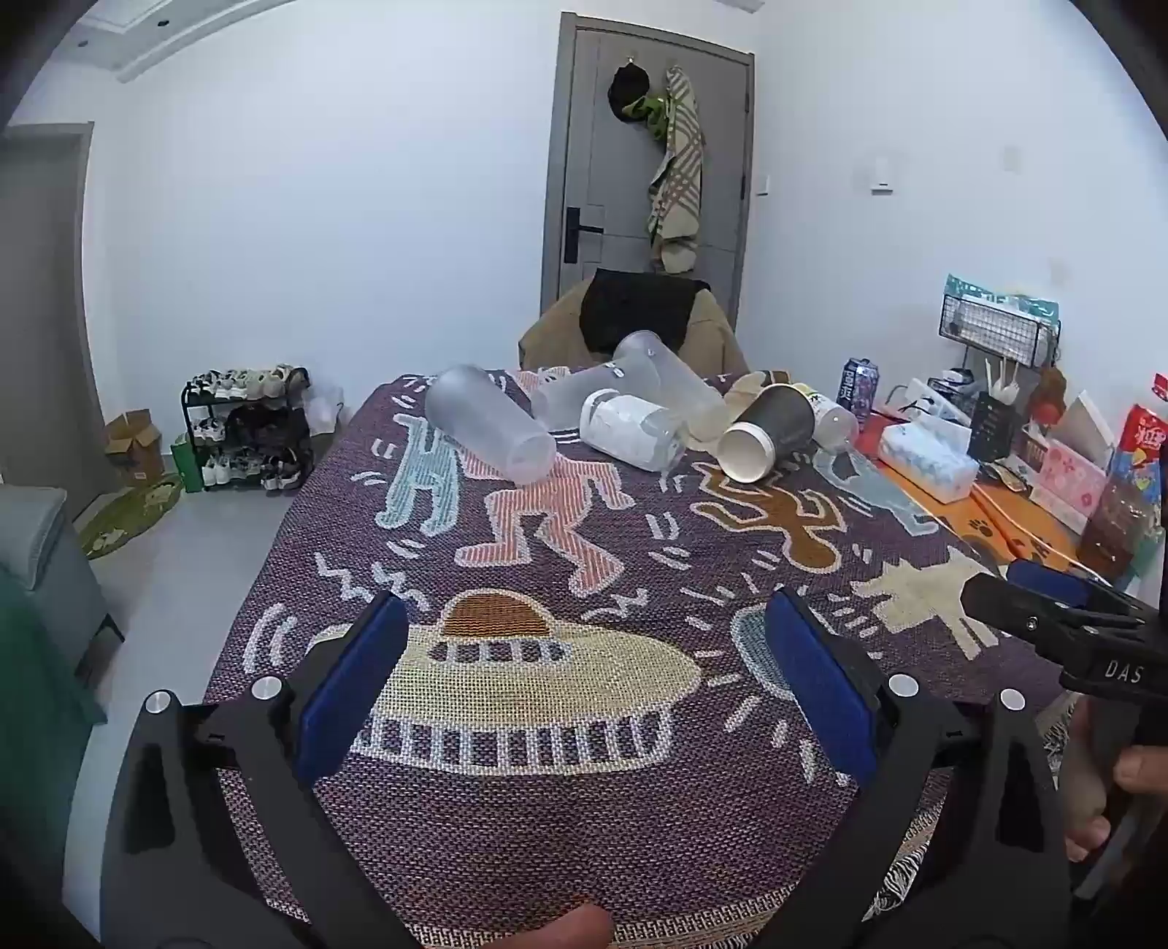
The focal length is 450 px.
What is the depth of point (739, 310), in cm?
191.6
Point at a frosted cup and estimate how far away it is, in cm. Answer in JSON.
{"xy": [468, 406], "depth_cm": 45.5}
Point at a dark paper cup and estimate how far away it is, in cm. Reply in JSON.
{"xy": [776, 426], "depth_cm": 45.4}
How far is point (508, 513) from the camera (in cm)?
39.0
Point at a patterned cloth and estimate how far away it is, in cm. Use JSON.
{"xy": [585, 723], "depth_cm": 21.4}
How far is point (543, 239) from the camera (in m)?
1.674
